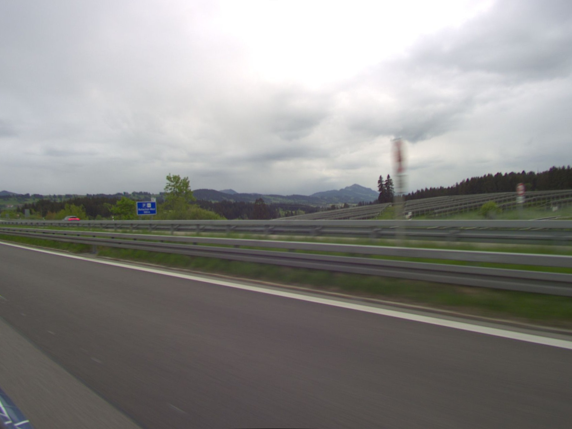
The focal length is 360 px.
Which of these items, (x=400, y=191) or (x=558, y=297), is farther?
(x=400, y=191)

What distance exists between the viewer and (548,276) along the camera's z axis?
518 cm

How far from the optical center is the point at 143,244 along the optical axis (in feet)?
41.2

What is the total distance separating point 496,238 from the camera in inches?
322

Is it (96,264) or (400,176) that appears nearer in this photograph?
(400,176)

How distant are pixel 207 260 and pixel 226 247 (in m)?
1.45

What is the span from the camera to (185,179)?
67.5 meters

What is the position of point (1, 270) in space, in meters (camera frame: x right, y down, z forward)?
(-8.74, 1.66, 10.72)

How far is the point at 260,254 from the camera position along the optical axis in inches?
344

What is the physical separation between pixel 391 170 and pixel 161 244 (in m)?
7.79

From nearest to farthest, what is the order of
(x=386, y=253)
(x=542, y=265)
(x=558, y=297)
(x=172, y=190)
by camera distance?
(x=558, y=297)
(x=542, y=265)
(x=386, y=253)
(x=172, y=190)

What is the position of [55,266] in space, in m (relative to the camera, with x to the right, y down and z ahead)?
(-7.70, 1.68, 11.70)

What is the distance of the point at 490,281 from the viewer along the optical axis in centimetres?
560

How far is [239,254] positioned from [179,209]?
51.2m

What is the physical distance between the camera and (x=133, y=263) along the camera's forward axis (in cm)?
1199

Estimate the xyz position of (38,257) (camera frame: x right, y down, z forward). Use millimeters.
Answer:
(-10429, 1773, 14736)

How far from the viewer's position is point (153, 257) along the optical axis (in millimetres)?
11654

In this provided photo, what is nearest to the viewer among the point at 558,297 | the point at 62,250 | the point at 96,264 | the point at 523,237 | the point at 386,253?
the point at 558,297

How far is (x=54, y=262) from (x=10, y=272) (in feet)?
8.53

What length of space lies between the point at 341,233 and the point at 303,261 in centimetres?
303

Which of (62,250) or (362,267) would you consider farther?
(62,250)

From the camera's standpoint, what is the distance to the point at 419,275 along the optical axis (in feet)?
20.7

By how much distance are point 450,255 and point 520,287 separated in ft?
3.67
